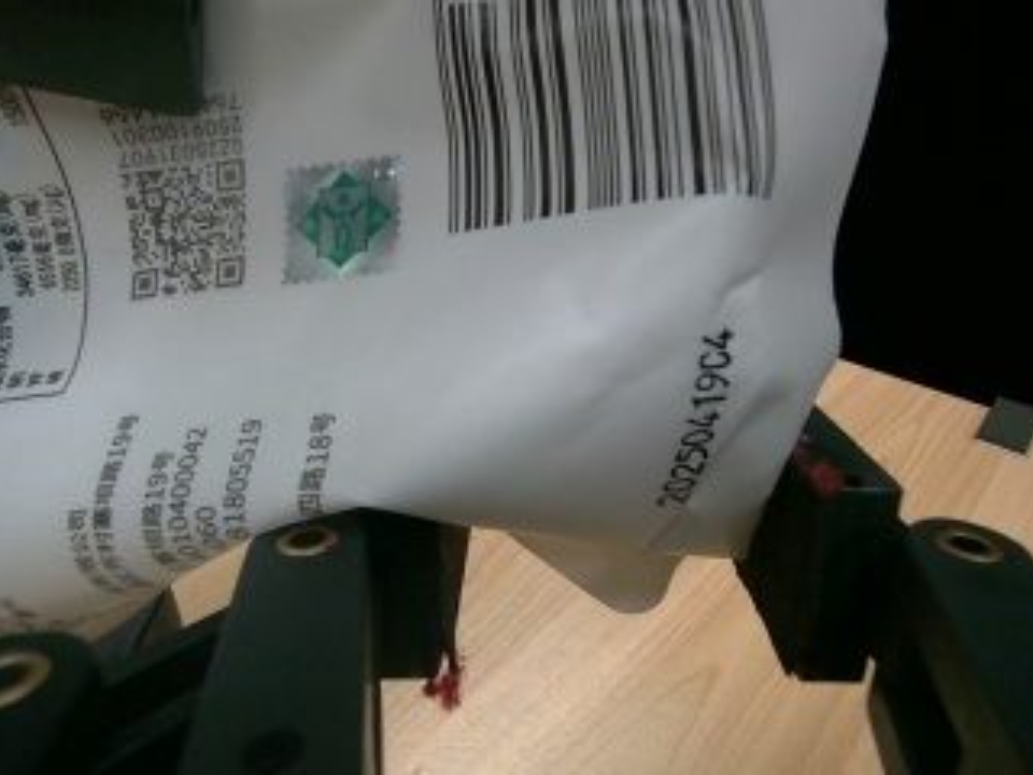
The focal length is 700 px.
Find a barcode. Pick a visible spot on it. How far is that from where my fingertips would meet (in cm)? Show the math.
Where the fingertips would meet: at (586, 434), depth ~ 11.4 cm
Barcode: at (608, 92), depth ~ 6.0 cm
Forward = object depth - fingertip depth = 6.0 - 11.4 = -5.4 cm
Right of the fingertips ~ -0.3 cm
Down from the fingertips ~ -3.3 cm
Distance = sqrt(forward**2 + right**2 + down**2) = sqrt((-5.4)**2 + (-0.3)**2 + (-3.3)**2) = 6.3 cm
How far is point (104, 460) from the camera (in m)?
0.067
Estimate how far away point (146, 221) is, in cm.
6.8
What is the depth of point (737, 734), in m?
0.195
